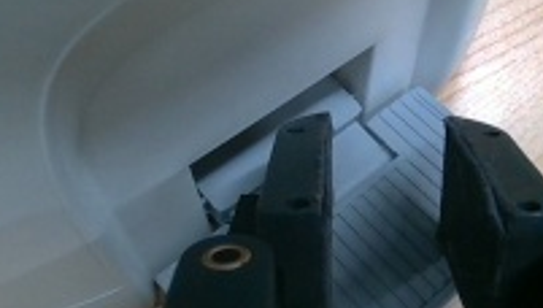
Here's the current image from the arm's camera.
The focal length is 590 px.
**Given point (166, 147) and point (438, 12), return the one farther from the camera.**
point (438, 12)

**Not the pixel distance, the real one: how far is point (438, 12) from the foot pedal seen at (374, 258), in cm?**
4

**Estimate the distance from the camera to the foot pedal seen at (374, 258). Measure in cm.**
10

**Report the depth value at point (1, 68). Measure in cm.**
5

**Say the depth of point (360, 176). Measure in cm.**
10

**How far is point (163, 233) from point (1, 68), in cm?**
4

